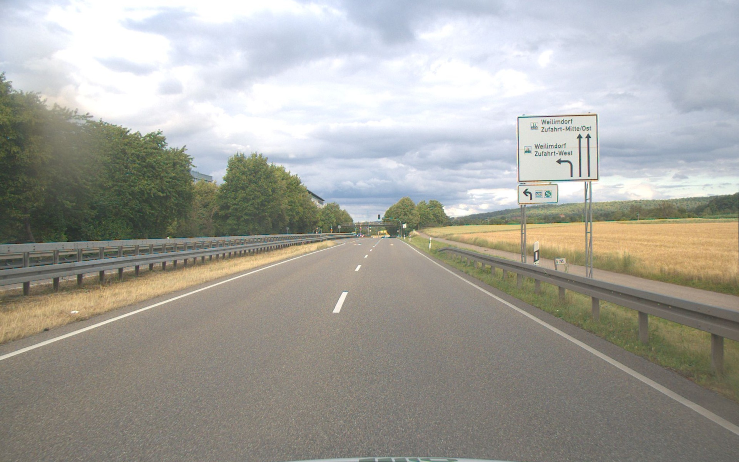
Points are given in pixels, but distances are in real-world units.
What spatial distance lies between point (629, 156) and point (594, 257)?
2091cm

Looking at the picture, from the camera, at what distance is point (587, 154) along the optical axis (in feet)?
63.2

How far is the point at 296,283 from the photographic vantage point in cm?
1735

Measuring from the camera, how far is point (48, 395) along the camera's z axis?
5634 millimetres

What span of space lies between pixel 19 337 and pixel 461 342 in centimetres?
597

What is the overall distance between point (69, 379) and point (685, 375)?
6.42 m

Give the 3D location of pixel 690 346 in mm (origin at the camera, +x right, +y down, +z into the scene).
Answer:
(4305, 1548, 8489)

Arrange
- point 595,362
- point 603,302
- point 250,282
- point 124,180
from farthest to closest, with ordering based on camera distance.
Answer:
1. point 124,180
2. point 250,282
3. point 603,302
4. point 595,362

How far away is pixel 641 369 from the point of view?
683 centimetres

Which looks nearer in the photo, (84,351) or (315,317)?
(84,351)

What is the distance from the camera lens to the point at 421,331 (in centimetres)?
938

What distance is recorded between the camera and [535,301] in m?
13.3

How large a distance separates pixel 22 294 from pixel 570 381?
13.5 m

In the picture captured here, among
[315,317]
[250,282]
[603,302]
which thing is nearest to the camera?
[315,317]

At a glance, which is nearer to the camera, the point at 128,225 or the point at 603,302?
the point at 603,302

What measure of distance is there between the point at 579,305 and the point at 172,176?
147 ft

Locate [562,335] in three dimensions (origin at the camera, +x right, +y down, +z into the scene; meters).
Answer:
(2.72, 1.50, 9.01)

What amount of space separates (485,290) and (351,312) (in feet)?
17.6

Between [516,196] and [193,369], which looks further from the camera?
[516,196]

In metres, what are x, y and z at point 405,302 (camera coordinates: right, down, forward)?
(0.62, 1.51, 13.03)

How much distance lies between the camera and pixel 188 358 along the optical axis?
24.0ft

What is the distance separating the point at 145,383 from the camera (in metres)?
6.11

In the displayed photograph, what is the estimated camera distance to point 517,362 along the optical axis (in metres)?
7.14
